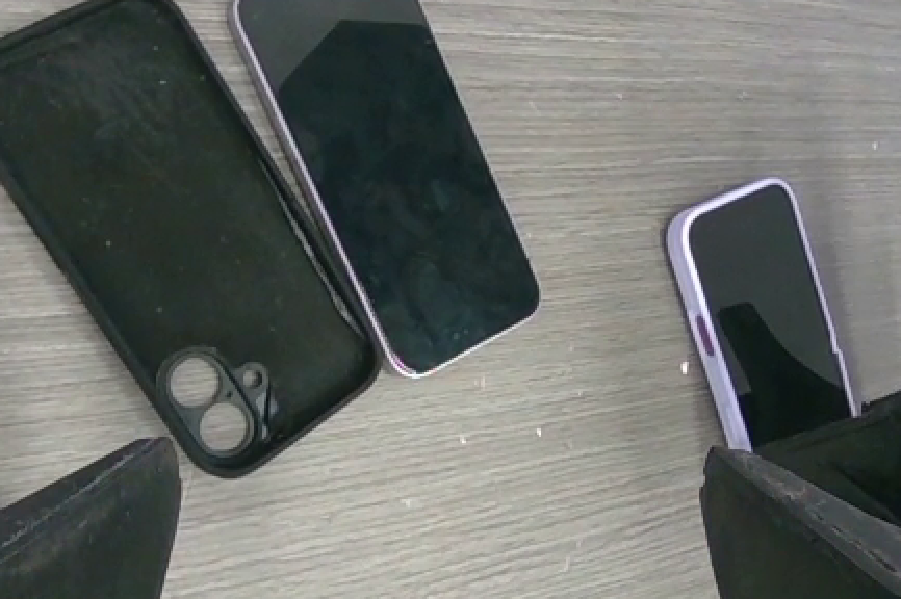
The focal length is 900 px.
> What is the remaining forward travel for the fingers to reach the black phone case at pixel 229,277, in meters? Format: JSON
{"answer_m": 0.131}
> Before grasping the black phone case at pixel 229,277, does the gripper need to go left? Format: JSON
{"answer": true}
